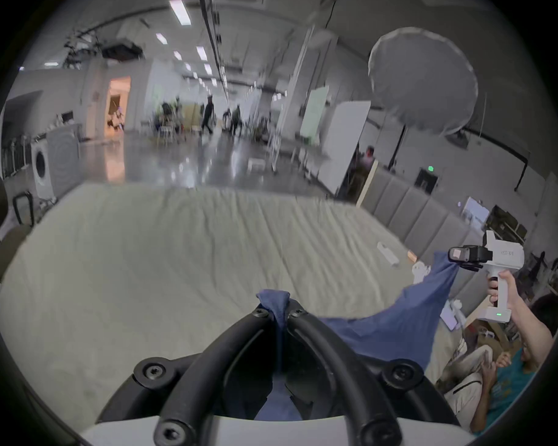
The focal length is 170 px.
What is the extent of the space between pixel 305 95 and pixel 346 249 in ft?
20.212

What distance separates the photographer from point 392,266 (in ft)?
2.257

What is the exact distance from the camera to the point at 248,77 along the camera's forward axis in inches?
218.71

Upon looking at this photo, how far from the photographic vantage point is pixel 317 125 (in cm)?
346.5

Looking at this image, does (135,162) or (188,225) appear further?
(135,162)

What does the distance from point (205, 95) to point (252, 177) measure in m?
5.558

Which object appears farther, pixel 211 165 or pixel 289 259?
pixel 211 165

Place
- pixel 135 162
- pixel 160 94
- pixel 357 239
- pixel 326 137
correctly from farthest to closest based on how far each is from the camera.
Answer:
pixel 160 94 > pixel 326 137 > pixel 135 162 > pixel 357 239

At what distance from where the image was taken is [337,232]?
0.822 metres

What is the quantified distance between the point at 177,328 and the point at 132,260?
9.65 inches

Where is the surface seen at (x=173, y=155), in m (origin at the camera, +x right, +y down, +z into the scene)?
(-2.280, -1.478, 3.131)

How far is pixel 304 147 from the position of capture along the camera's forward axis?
3.260m

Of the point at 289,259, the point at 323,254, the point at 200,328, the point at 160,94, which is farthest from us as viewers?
the point at 160,94

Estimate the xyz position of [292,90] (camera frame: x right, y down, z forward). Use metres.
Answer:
(0.452, -4.519, 4.769)

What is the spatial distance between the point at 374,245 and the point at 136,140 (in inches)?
251.11

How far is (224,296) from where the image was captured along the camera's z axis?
38.5 centimetres

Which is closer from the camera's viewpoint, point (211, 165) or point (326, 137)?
point (211, 165)

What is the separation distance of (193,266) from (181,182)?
2.079 m

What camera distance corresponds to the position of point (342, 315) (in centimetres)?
42.0

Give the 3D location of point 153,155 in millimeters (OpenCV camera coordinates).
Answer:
(-2669, -1453, 2897)

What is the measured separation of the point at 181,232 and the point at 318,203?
2.681ft

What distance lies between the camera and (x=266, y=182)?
281.1 centimetres

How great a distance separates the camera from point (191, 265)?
1.419 ft
